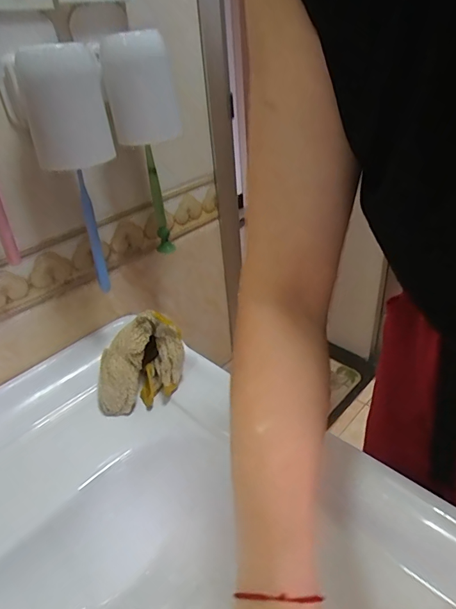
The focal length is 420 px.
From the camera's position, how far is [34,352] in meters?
0.516

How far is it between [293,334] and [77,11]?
1.271 ft

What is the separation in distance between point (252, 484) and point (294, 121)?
0.736 feet

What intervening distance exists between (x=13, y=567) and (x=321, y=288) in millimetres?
360

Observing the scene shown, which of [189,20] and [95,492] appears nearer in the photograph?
[95,492]

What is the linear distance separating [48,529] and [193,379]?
20.6 centimetres

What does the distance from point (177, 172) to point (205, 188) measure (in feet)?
0.203

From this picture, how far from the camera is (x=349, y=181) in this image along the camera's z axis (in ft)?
0.897

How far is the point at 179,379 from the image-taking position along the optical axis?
1.649 feet

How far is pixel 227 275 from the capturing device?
2.407ft

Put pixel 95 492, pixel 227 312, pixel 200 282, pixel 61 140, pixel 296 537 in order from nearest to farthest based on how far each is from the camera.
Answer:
pixel 296 537 < pixel 61 140 < pixel 95 492 < pixel 200 282 < pixel 227 312

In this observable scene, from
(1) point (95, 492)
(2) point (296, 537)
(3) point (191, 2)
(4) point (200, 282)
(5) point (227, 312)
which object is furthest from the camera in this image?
(5) point (227, 312)

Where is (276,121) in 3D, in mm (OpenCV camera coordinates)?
(29, -111, 257)

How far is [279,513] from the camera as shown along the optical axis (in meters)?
0.261

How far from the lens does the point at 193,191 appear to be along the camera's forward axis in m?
0.618

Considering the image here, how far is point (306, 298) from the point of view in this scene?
12.16 inches

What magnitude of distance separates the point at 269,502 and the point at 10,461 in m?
0.313

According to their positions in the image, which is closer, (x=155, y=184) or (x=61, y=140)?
(x=61, y=140)

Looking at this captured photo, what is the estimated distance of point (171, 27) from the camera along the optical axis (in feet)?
1.649

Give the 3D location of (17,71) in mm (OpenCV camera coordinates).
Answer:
(-189, -209, 382)

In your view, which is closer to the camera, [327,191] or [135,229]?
[327,191]

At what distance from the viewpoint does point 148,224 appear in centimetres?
57.9

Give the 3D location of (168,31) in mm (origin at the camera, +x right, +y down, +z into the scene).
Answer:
(-70, -321, 500)
